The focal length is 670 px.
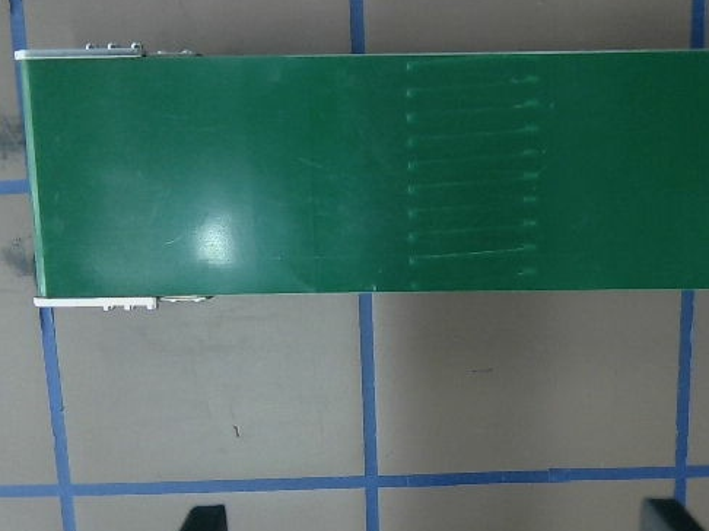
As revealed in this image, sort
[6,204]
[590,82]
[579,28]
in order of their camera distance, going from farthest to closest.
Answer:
[6,204] → [579,28] → [590,82]

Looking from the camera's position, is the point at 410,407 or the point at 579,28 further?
the point at 410,407

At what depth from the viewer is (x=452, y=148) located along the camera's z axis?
0.421 metres

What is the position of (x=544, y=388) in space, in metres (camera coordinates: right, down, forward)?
(0.146, 0.094, 0.511)

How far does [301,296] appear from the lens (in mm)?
509

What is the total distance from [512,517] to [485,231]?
0.803 feet

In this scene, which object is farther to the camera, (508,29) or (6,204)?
(6,204)

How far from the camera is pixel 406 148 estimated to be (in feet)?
1.386

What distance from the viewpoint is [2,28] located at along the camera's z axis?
493 millimetres

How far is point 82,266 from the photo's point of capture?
1.449 ft

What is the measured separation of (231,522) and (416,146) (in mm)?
330

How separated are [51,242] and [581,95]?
348 millimetres

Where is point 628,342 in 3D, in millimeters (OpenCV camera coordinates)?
(207, 58, 503)

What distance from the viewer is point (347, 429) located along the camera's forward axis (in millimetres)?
522

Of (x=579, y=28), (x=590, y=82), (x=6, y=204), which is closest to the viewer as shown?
(x=590, y=82)

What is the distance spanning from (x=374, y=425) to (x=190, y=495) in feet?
0.511

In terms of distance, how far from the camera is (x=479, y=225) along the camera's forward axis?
427 millimetres

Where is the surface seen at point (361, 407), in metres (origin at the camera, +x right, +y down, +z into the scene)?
(0.005, 0.109, 0.519)

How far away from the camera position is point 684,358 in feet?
1.650

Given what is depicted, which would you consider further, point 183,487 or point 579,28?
point 183,487

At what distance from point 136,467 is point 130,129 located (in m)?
0.267

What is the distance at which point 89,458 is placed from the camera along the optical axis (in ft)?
1.751

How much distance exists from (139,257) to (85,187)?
5.5 cm
